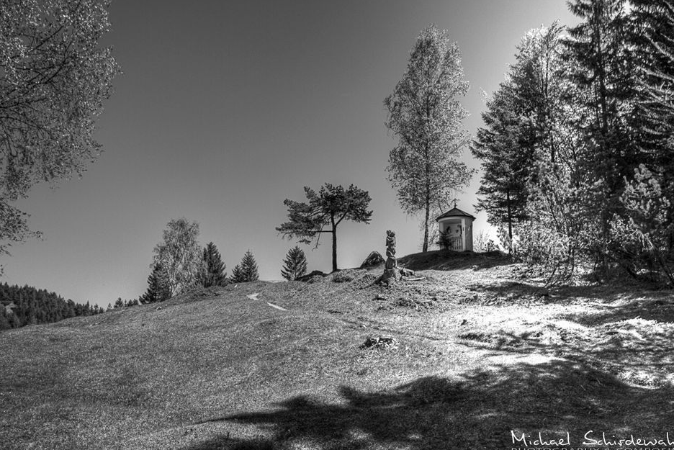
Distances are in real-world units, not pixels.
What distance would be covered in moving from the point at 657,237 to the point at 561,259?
22.1ft

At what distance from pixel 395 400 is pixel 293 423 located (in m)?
2.56

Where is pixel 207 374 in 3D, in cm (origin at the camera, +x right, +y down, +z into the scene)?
(-420, 484, 1347)

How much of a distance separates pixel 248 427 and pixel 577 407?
21.6ft

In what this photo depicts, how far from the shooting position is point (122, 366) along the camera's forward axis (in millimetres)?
14502

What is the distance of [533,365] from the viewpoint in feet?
34.6

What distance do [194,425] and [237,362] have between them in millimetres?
5521

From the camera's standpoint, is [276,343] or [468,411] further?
[276,343]

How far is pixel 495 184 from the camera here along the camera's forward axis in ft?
135

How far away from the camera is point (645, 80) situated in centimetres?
2399

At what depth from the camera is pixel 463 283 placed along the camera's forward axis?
2536cm

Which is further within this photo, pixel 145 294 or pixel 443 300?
pixel 145 294

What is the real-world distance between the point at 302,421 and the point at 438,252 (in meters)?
31.2

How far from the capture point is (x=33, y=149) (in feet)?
45.0

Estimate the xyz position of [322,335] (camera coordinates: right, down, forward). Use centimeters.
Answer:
(-57, 429, 1608)

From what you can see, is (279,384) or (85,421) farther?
(279,384)

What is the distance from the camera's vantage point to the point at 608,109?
25136mm

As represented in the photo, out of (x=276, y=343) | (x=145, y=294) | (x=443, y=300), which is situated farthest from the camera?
(x=145, y=294)

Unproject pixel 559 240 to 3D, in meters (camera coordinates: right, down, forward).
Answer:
(12.68, 0.90, 23.41)

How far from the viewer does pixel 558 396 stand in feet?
28.7

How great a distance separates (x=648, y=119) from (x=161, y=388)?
28.3 m

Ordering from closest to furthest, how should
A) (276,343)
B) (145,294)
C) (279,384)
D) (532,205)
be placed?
(279,384) → (276,343) → (532,205) → (145,294)

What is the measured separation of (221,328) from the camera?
1973 cm
